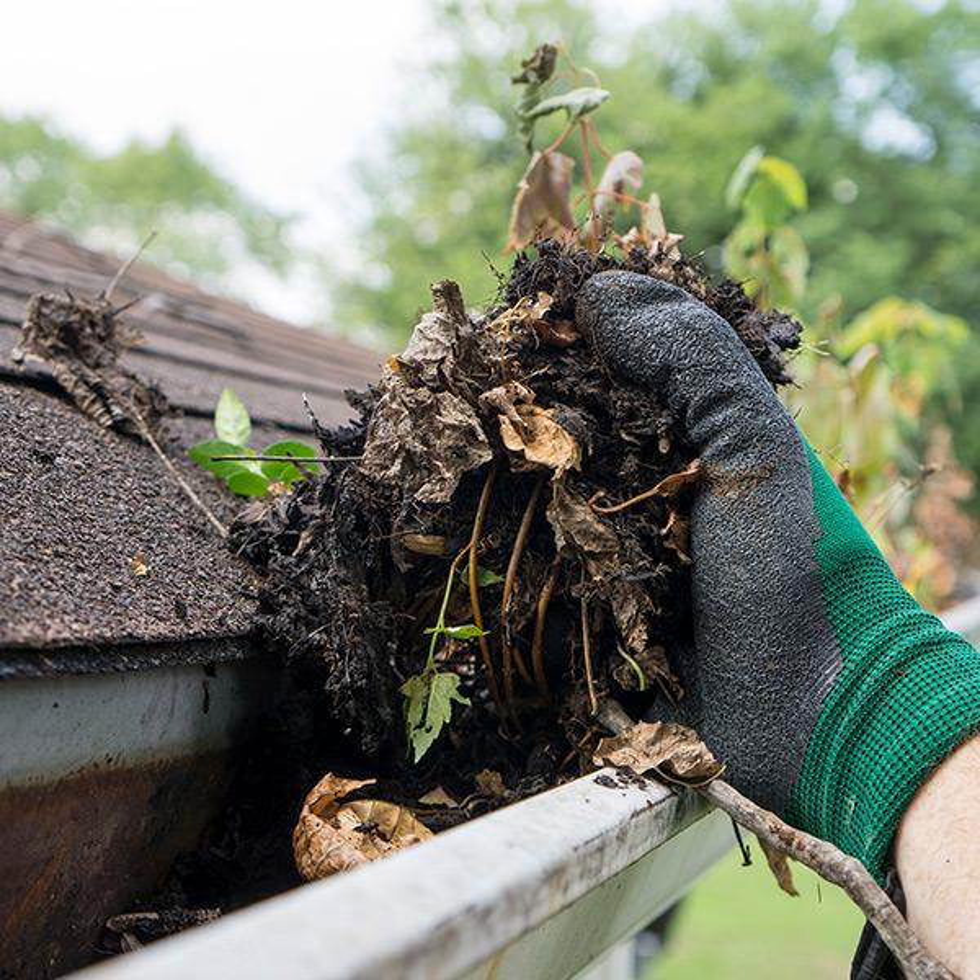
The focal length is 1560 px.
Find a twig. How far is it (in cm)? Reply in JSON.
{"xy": [815, 863], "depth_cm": 39.4}
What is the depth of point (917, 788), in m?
0.40
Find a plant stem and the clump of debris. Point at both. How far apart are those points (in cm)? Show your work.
Plant stem: pixel (476, 585), depth ≈ 42.5 cm
Clump of debris: pixel (497, 539), depth ≈ 43.0 cm
Offset in the image plane ≈ 1.4 cm
Depth offset = 43.0 - 42.5 = 0.5 cm
Straight-line distance = √(offset in the image plane² + depth offset²) = √(1.4² + 0.5²) = 1.5 cm
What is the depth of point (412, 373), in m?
0.43
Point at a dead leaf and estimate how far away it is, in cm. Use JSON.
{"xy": [428, 410], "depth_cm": 42.1}
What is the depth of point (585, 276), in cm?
44.8
